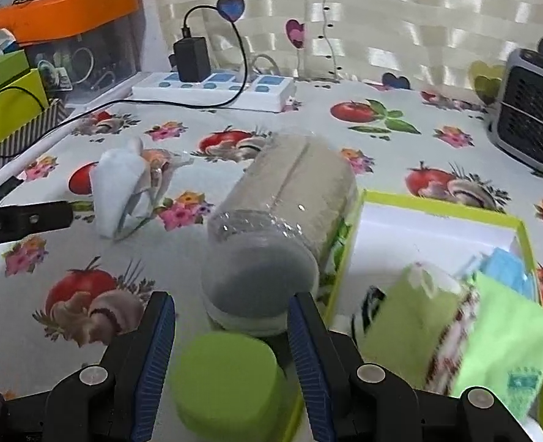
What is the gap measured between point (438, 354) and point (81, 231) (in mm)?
326

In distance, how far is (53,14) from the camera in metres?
0.464

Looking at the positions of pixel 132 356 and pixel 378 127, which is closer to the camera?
pixel 132 356

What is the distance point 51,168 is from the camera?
43.1cm

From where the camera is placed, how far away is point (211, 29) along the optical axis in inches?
22.64

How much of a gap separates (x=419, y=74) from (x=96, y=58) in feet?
1.861

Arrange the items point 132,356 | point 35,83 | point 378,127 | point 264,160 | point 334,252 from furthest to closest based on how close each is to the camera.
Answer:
point 35,83 → point 378,127 → point 264,160 → point 334,252 → point 132,356

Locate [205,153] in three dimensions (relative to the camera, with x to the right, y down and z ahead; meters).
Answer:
(-0.077, -0.079, 0.430)

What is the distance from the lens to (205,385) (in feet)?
0.537

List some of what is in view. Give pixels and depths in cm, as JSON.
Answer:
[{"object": "lime tray", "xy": [444, 214], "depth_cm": 29.6}, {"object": "green tub", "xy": [230, 389], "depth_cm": 16.2}]

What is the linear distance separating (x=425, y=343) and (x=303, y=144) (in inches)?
7.44

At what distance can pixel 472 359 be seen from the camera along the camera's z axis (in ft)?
0.607

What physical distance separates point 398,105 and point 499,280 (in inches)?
14.23

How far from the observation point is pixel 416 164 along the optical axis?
1.296 ft

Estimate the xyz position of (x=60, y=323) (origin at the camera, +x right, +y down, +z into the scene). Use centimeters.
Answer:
(-16.5, 8.3, 25.6)

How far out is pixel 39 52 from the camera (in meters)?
0.555

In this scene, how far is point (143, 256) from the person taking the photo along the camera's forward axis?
0.310 meters

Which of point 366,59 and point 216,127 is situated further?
point 366,59
